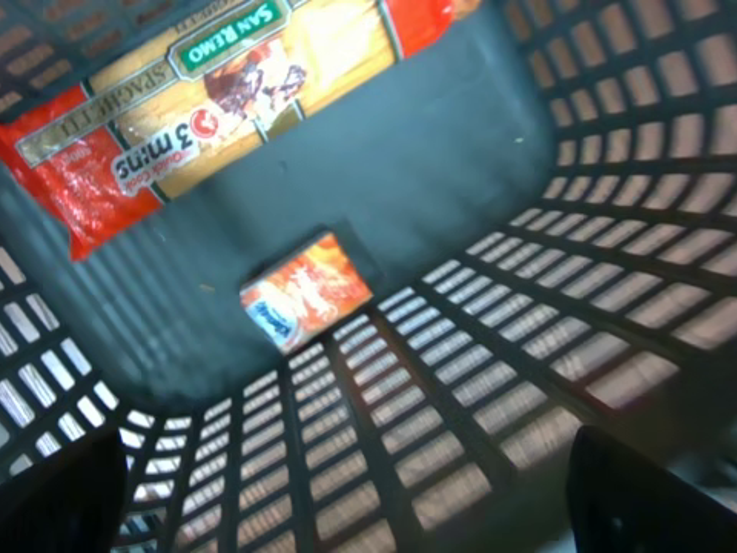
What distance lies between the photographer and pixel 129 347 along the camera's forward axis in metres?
0.342

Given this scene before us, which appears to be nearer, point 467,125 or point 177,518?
point 177,518

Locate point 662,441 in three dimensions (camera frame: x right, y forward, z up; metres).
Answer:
(0.086, 0.150, -0.049)

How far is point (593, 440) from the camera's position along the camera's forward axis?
88 mm

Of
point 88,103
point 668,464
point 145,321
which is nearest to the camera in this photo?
point 668,464

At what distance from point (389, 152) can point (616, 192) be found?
14.7cm

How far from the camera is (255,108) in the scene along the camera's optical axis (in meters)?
0.310

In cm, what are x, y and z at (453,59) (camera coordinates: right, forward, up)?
(5.9, 35.1, 15.2)

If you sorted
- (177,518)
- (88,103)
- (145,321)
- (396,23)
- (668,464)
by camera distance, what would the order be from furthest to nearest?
(145,321), (396,23), (88,103), (177,518), (668,464)

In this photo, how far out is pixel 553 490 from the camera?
149 millimetres

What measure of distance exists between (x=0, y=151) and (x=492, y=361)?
300 millimetres

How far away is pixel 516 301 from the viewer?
25.9 cm

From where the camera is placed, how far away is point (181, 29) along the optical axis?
0.963ft

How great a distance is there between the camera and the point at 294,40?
0.995 ft

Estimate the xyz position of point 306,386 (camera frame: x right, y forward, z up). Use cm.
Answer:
(-3.8, 30.2, -6.7)

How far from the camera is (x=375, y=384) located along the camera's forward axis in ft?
0.854

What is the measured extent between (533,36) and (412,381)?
0.238 metres

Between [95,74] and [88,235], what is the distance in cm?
9.8

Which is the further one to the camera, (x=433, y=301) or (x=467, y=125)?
(x=467, y=125)

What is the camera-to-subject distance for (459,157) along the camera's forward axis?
363 millimetres

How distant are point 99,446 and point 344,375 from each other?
0.701ft

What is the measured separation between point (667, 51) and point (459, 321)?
0.555ft

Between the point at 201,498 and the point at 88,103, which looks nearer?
the point at 201,498
